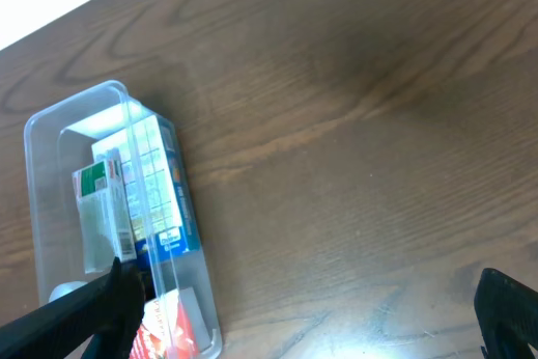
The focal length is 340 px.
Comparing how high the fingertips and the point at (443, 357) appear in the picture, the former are higher.
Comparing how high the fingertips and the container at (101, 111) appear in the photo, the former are lower.
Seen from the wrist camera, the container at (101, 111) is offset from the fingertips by 24.1 cm to the left.
